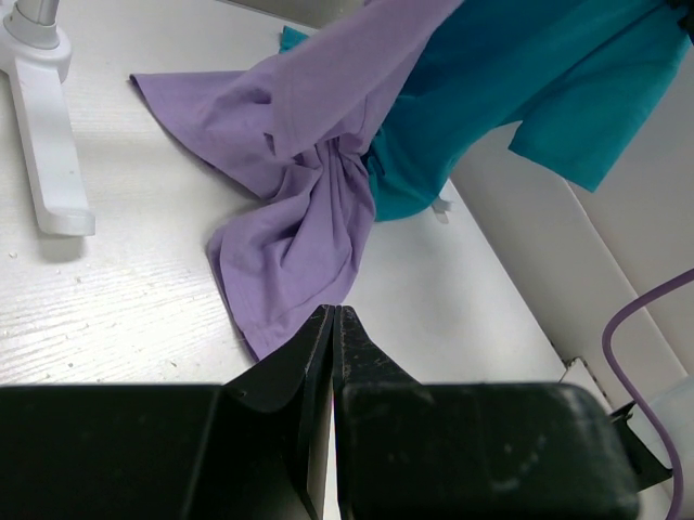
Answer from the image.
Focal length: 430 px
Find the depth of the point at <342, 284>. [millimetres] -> It's about 460 millimetres away.
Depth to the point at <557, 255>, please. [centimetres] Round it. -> It's 73 centimetres away.
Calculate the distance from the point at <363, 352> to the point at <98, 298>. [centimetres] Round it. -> The distance is about 28 centimetres.
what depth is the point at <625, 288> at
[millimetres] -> Around 677 millimetres.
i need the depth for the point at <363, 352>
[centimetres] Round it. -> Estimated at 10 centimetres.
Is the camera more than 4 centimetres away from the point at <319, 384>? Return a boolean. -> true
